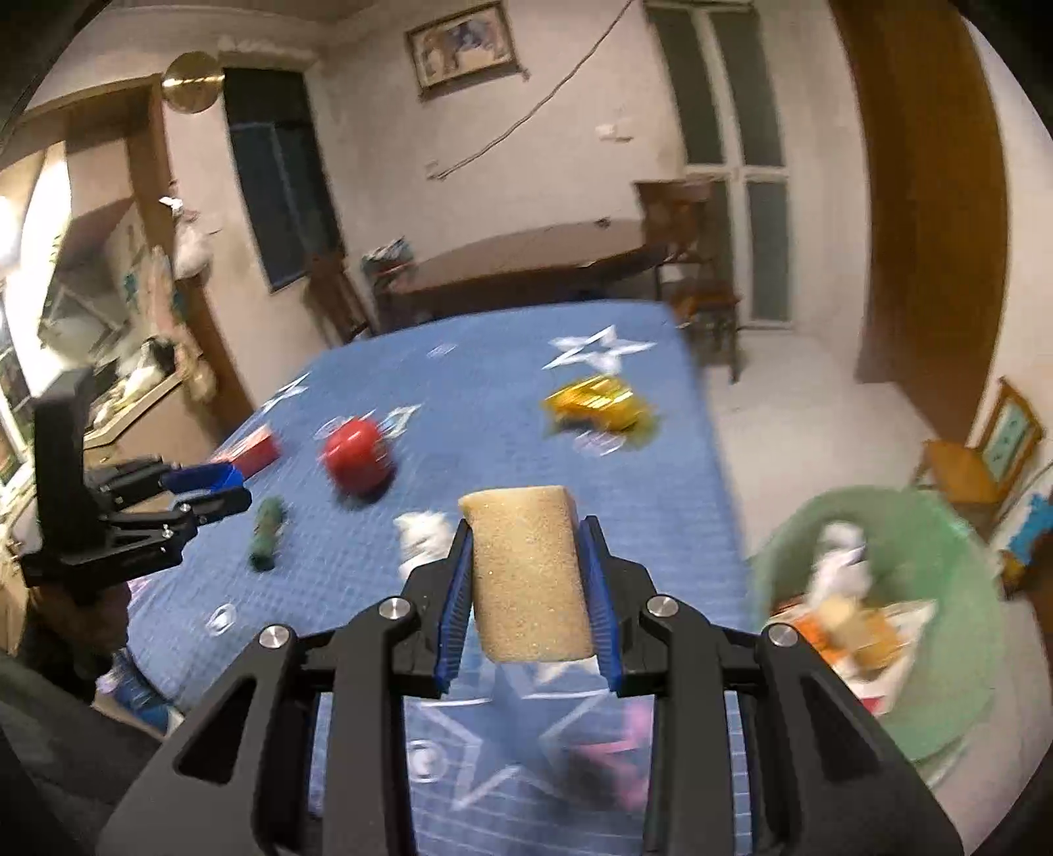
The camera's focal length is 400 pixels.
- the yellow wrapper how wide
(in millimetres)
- I'd estimate 55 millimetres.
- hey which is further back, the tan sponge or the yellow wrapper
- The yellow wrapper is deeper.
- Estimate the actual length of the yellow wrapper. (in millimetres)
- I make the yellow wrapper about 102 millimetres.
